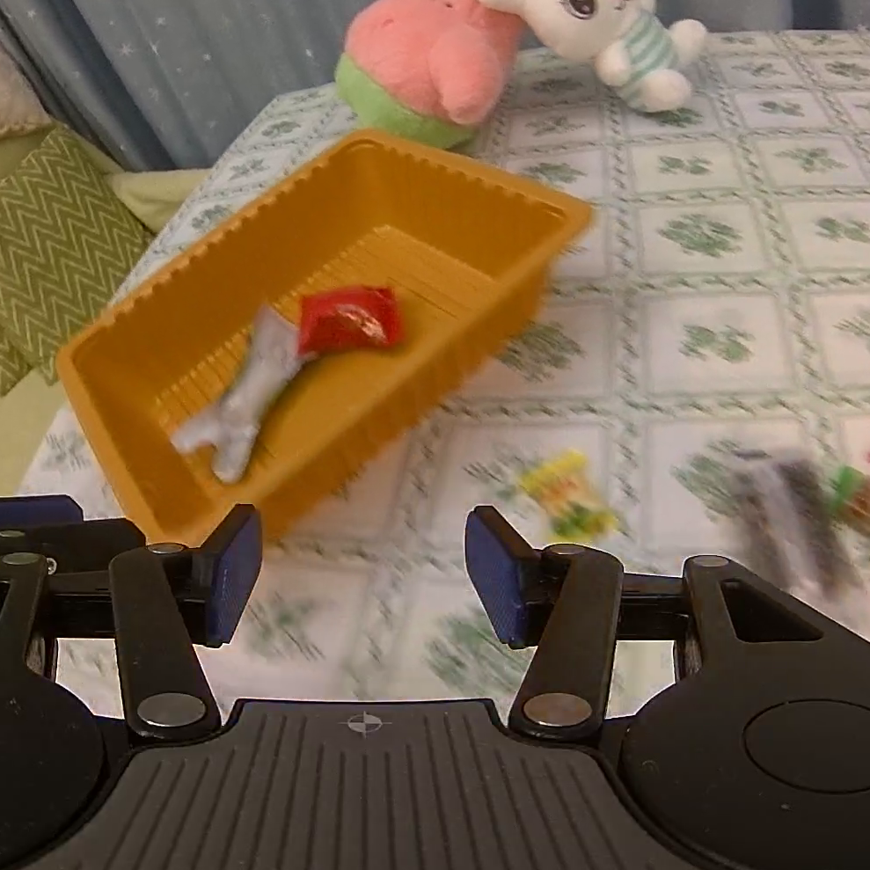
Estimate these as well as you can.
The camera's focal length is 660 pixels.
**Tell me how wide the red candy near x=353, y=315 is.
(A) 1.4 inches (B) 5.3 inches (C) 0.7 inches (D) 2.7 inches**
(A) 1.4 inches

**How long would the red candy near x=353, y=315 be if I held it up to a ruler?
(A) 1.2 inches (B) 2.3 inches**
(B) 2.3 inches

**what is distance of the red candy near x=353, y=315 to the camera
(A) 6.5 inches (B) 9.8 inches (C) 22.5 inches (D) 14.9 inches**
(D) 14.9 inches

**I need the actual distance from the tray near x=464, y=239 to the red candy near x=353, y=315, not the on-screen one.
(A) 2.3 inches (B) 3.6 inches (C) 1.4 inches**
(B) 3.6 inches

